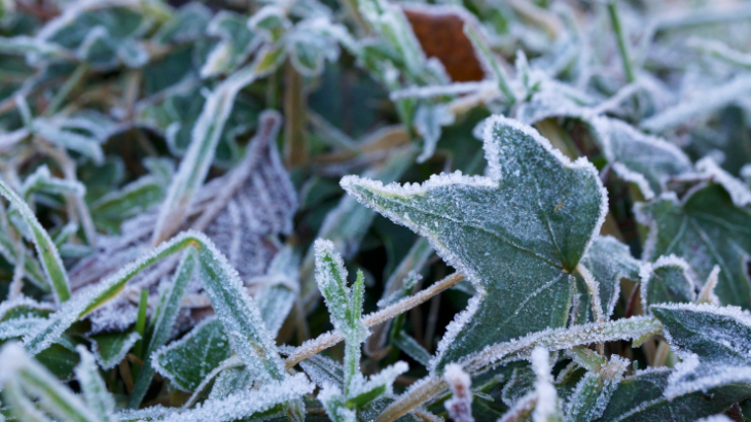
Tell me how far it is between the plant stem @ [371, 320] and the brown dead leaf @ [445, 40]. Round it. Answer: approximately 9 centimetres
